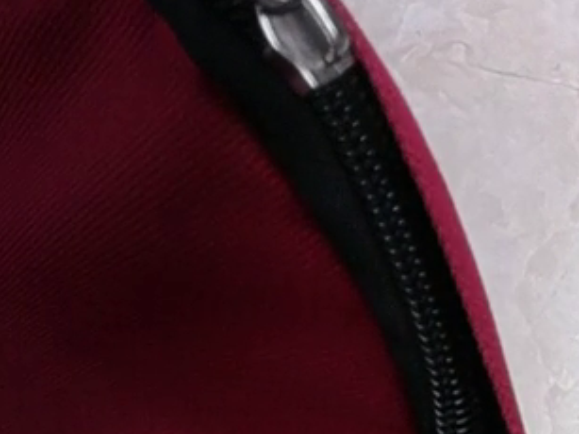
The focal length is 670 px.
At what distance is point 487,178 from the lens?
194 mm

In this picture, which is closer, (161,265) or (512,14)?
(161,265)

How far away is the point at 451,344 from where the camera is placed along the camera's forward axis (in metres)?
0.087

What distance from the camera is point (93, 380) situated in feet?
0.411

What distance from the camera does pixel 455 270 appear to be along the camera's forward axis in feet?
0.281

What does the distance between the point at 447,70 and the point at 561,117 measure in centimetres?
3.9

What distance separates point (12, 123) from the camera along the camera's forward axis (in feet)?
0.384

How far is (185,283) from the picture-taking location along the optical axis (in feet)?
0.365

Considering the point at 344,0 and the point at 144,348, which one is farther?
the point at 344,0

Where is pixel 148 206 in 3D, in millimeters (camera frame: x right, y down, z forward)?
(-24, -2, 110)

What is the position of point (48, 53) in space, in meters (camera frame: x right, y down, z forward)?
(-0.042, -0.029, 0.110)

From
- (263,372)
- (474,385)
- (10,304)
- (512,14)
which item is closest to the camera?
(474,385)

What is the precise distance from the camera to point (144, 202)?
110 millimetres

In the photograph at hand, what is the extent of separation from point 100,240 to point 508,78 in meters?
0.146

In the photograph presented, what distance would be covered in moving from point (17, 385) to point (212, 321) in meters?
0.054

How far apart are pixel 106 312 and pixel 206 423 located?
2.8cm

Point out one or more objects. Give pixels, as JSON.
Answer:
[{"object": "zipper", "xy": [385, 212]}]

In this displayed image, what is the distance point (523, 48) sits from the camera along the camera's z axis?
20.9 centimetres
